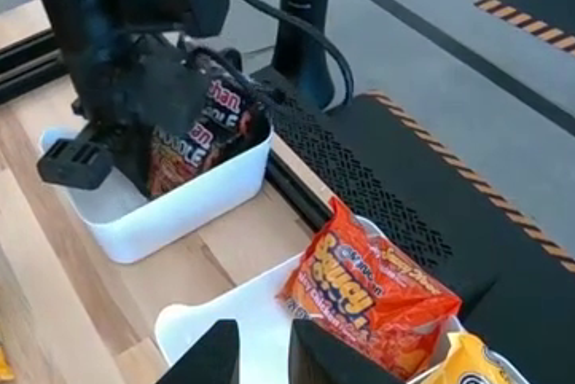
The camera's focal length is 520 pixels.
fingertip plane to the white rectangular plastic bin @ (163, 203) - 35 centimetres.
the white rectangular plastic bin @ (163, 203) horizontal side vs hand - Left.
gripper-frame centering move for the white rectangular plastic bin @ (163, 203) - Left by 6 centimetres, then down by 6 centimetres.
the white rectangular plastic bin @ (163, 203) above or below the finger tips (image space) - Above.
